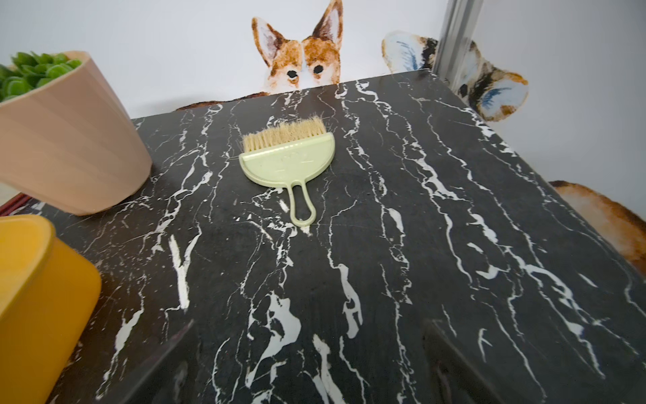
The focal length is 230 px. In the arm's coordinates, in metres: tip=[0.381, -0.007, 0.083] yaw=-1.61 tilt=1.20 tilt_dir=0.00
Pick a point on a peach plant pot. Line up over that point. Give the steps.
Peach plant pot: pixel (75, 157)
Going straight down, the gripper lands at: (328, 365)
Offset right in the picture ≈ -0.226 m
Offset up in the picture ≈ 0.143 m
Picture right, in the arm's axes = (cos(yaw), sin(yaw)) = (cos(-1.61), sin(-1.61)) = (-0.039, -0.999)
Picture up, in the arm's axes = (-sin(yaw), cos(yaw)) = (0.999, -0.039)
Move = offset right × picture right + offset up × picture up = -0.226 × (-0.039, -0.999) + 0.143 × (0.999, -0.039) = (0.152, 0.220) m
Goal = tip + move = (0.381, -0.007) + (0.152, 0.220) = (0.533, 0.213) m
Length of the move = √(0.152² + 0.220²) = 0.267 m
Lined up before moving (within 0.02 m)? 0.267 ≥ 0.02, so no
